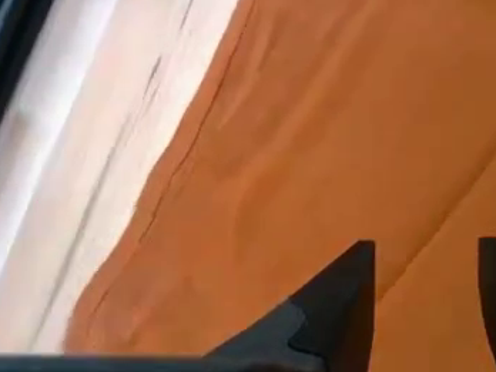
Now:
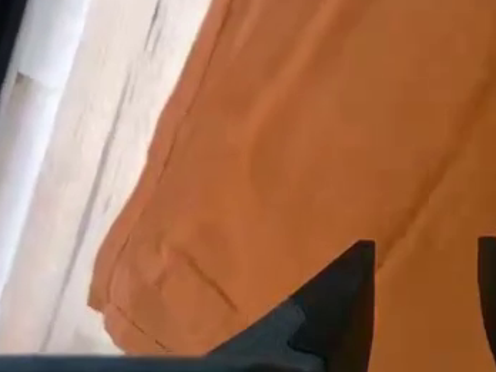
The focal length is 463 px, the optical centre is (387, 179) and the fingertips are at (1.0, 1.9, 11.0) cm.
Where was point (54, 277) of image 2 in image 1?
[30, 322]
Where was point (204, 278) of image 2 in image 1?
[181, 330]
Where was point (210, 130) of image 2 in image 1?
[199, 185]
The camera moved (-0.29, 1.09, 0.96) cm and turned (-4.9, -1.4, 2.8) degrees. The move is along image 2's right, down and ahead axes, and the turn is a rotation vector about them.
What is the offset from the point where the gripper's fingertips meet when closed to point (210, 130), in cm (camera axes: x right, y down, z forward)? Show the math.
Same point in image 1: (199, 185)
Lens distortion: small
With the camera's turn undone = (199, 185) rotated by (4.9, 1.4, -2.8) degrees = (211, 154)
Shift in y = 154 - 130 = 24 px
Pixels from centre = 154 - 179 = -25 px
Depth = (focal length · move down - pixels from centre · move ahead) / shift = (463 · 1.09 - (-25) · 0.96) / 24 = (504.67 - (-24)) / 24 = 528.67 / 24 = 22.0 cm
Right of the camera = (x - centre x) · depth / focal length = (210 - 387) · 22.0 / 463 = -8.4 cm
Down from the camera = (y - centre y) · depth / focal length = (130 - 179) · 22.0 / 463 = -2.3 cm
Offset = (right, down, depth) - fingertips = (-8.4, -2.3, 22.0) - (1.0, 1.9, 11.0) = (-9.4, -4.2, 11.0) cm
Is that point where the fingertips would close? no
